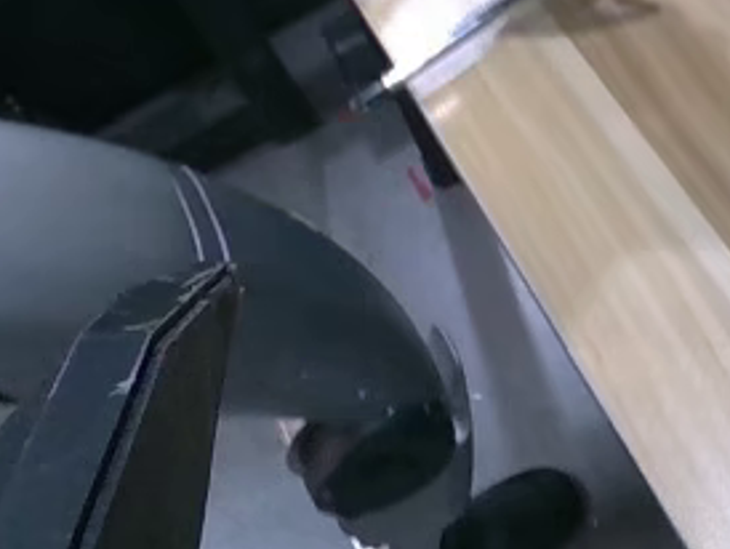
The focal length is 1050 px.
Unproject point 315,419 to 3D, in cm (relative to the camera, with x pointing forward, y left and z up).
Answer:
(52.9, 2.4, -7.2)

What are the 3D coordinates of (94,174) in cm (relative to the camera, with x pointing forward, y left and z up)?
(38.5, 9.6, 3.5)

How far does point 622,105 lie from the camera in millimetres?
324

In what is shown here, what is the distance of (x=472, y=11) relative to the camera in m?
0.359

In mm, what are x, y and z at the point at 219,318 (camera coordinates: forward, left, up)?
(121, 16, -5)

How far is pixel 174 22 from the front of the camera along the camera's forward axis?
43.47 inches

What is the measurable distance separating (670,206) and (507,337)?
65.2 centimetres

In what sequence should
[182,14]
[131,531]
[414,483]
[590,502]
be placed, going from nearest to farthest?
[131,531] → [414,483] → [590,502] → [182,14]

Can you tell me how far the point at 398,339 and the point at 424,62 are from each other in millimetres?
196

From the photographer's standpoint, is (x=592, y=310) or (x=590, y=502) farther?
(x=590, y=502)

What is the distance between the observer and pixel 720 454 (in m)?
0.265

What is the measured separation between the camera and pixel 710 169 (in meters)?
0.304

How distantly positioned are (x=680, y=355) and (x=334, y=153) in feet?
2.785

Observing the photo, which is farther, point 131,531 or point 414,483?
point 414,483

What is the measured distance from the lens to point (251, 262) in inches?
16.74

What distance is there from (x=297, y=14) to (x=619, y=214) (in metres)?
0.926

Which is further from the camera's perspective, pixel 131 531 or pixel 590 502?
pixel 590 502

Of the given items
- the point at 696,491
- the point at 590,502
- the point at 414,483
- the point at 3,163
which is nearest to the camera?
the point at 696,491

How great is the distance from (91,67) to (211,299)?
3.442ft

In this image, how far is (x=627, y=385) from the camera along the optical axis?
0.922 feet

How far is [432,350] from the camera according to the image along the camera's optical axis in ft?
1.836

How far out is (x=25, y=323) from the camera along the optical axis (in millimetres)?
359
